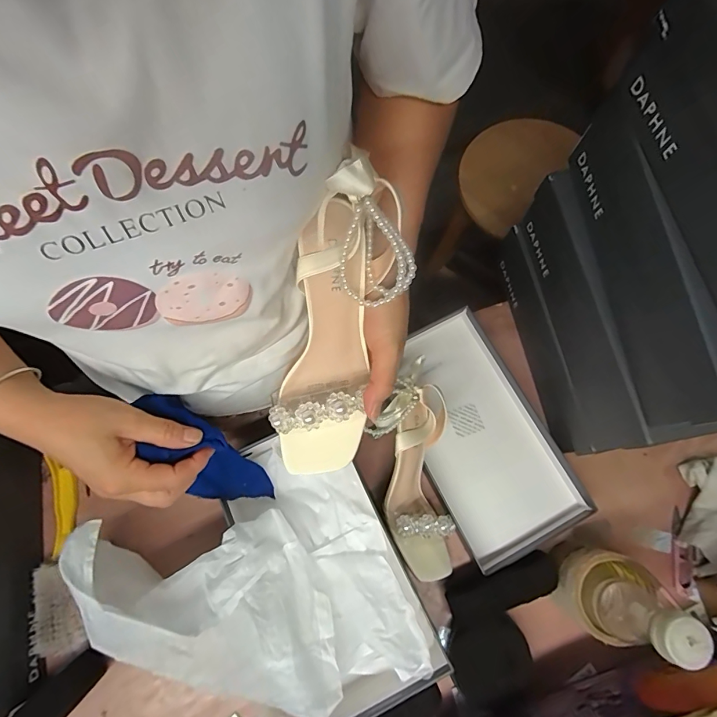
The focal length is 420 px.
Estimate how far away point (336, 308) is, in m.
0.284
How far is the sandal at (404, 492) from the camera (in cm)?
50.3
